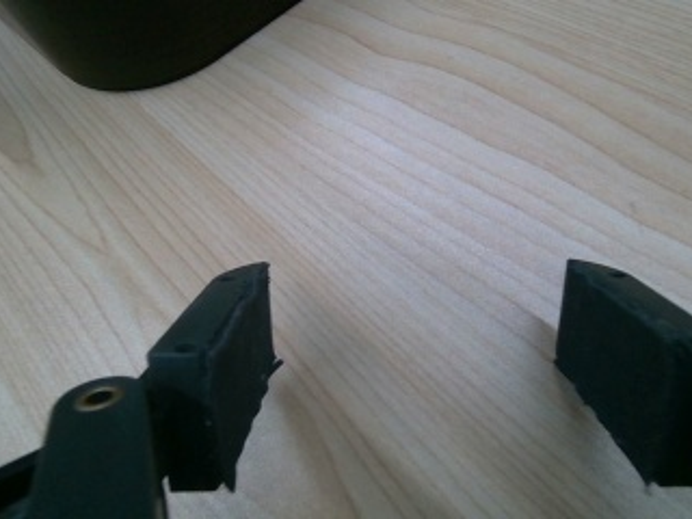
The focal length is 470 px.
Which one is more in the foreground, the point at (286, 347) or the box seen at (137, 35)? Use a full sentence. Depth-wise, of the point at (286, 347) and the box seen at (137, 35), the nearer is the point at (286, 347).
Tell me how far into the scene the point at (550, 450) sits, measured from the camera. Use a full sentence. Along the camera's viewing axis, the point at (550, 450) is 9 centimeters out.
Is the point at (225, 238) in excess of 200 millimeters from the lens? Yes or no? No
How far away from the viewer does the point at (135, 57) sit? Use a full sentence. From the lens, the point at (135, 57) is about 16 centimeters away.
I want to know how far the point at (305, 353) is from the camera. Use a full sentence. The point at (305, 353) has a depth from the camera of 11 centimeters.
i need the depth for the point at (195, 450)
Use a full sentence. The z-distance from the camera to the point at (195, 450) is 6 centimeters.
